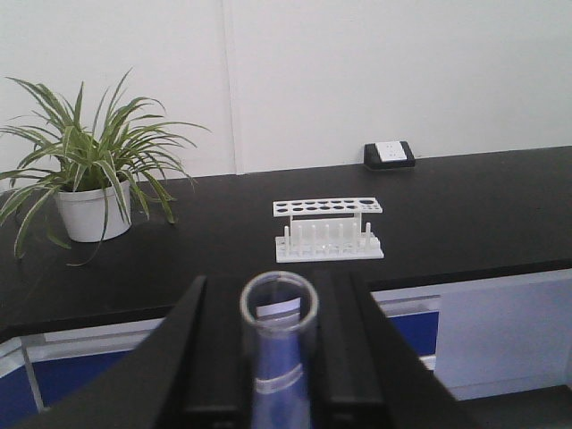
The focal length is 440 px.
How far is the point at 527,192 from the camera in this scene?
1191 mm

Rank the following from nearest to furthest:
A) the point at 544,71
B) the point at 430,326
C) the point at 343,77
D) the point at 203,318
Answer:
the point at 203,318
the point at 430,326
the point at 343,77
the point at 544,71

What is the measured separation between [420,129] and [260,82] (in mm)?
572

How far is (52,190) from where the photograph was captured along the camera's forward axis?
942mm

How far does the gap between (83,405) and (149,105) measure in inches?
53.82

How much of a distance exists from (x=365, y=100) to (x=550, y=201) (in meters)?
0.612

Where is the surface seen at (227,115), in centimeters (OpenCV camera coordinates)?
(-15.5, -25.4, 139.8)

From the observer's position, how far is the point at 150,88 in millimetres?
1336

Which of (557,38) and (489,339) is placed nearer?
(489,339)

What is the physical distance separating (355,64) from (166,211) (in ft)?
2.474

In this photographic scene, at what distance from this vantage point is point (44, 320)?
0.743 m

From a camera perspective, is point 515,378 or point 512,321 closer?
point 512,321

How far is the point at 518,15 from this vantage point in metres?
1.430

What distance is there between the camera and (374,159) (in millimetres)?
1444

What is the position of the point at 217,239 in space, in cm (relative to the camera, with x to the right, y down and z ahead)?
(-13.2, 10.1, 99.6)

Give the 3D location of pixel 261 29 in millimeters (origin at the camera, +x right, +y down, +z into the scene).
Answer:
(-44, -498, 1329)

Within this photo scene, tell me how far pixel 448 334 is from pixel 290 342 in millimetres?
1385

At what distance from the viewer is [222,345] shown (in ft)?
0.289

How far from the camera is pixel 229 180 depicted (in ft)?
4.549

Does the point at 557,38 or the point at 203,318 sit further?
the point at 557,38

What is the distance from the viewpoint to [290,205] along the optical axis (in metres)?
0.925

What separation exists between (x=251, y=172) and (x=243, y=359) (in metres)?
1.396

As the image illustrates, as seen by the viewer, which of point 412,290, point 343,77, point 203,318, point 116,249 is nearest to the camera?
point 203,318
